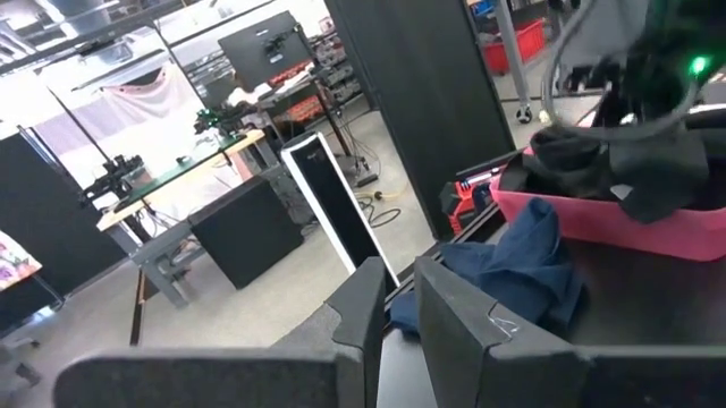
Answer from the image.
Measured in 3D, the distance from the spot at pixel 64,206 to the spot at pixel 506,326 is 4.70 m.
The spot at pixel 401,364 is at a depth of 0.41 m.
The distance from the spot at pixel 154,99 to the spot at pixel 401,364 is 4.15 m.
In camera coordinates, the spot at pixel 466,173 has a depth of 1.67 m.
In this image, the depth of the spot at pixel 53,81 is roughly 3.47 m.
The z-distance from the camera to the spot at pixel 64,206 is 3.64 m.
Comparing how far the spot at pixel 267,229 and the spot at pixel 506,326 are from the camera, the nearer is the spot at pixel 506,326.
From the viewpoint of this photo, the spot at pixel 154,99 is 3.70 m away.
